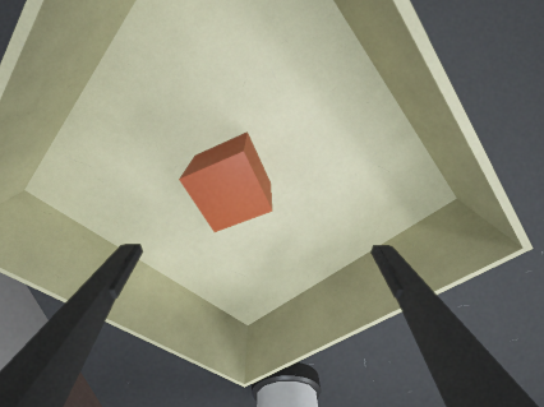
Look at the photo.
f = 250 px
How far is the cube near (229, 183) from where the picture was taken in cm?
14.0
Estimate the true distance between the cube near (229, 183) and the bin near (201, 83). Answer in cm.
6.2
Looking at this photo, what's the depth of the bin near (201, 83) in cm?
15.1
the depth at the surface at (147, 388) in cm?
33.7
how far apart the surface at (147, 388) and the surface at (266, 286)
Answer in cm.
26.8
Find the distance between the surface at (335, 311) and the camera. Answer in cm.
20.1
Looking at this photo, what's the depth of the surface at (358, 65) in cm?
15.0
